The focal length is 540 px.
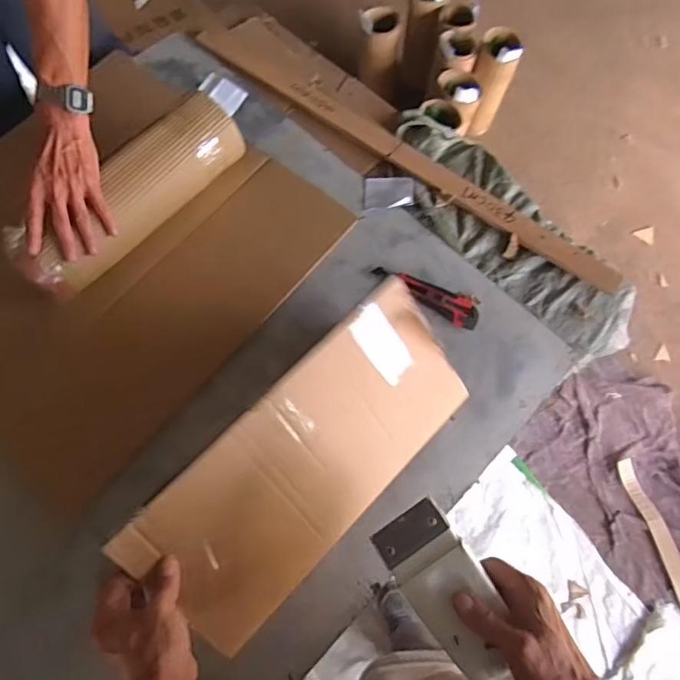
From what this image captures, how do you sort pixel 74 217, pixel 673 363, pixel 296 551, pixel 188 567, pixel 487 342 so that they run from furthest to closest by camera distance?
pixel 673 363 → pixel 487 342 → pixel 74 217 → pixel 296 551 → pixel 188 567

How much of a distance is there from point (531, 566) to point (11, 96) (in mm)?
1505

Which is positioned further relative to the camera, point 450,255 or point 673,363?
point 673,363

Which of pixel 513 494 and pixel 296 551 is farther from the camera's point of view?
pixel 513 494

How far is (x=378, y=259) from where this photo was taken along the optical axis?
2.784ft

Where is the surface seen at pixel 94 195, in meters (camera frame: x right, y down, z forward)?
(-0.323, -0.190, 0.709)

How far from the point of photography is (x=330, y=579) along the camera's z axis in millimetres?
673

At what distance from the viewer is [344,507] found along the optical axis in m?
0.619

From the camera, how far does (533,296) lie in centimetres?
82.1

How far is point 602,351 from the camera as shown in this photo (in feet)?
2.631

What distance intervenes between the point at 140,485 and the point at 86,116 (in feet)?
1.602

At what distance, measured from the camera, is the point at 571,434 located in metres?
1.465

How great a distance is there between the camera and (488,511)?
1361 millimetres

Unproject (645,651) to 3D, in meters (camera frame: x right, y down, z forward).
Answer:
(0.712, 0.728, 1.257)

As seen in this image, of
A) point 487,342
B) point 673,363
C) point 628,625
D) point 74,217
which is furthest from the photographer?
point 673,363

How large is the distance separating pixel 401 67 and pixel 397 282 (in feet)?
4.936

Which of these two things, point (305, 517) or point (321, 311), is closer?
point (305, 517)

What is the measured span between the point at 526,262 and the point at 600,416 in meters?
0.848

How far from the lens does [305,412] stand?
0.570m

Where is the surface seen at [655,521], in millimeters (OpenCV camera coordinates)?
(780, 448, 1330)

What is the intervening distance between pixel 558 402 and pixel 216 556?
1.212 meters

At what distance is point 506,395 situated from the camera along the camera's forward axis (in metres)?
0.762

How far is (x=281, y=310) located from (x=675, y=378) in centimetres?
129.4
